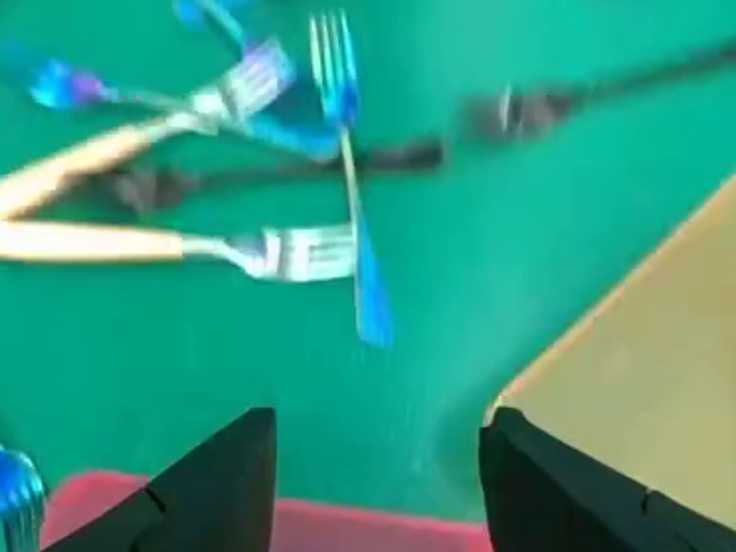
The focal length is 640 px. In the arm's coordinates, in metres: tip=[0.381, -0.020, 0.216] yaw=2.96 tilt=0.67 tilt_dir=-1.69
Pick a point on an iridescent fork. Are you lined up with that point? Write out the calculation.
Iridescent fork: at (329, 26)
Spot straight below the gripper: (361, 500)
Error right in the image ≈ -0.015 m
Error up in the image ≈ 0.266 m
Image right, in the arm's axes = (cos(yaw), sin(yaw)) = (cos(2.96), sin(2.96)) = (-0.984, 0.181)
Image up, in the arm's axes = (-sin(yaw), cos(yaw)) = (-0.181, -0.984)
Move = error right × image right + error up × image up = -0.015 × (-0.984, 0.181) + 0.266 × (-0.181, -0.984) = (-0.033, -0.264) m
Target = tip + move = (0.381, -0.020) + (-0.033, -0.264) = (0.348, -0.284) m
Distance to move = √((-0.033)² + (-0.264)²) = 0.266 m
Lined up (within 0.02 m)? 0.266 ≥ 0.02, so no
